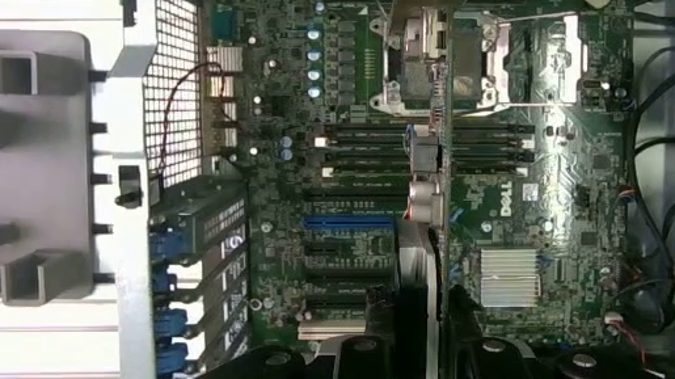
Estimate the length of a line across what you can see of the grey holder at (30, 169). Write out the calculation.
Physical size ~ 20.1 cm
Opposite edges: (36, 32), (36, 303)
Size in pixels = 303 - 32 = 271 px
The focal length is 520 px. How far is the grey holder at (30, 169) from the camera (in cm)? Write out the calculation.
Depth = focal length * physical size / size in pixels = 520 * 20.1 / 271 = 38.6 cm
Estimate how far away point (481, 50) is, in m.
0.375
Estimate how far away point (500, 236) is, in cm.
38.8
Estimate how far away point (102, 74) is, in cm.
39.7
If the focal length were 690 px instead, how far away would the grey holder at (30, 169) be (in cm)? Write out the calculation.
Depth = focal length * physical size / size in pixels = 690 * 20.1 / 271 = 51.2 cm
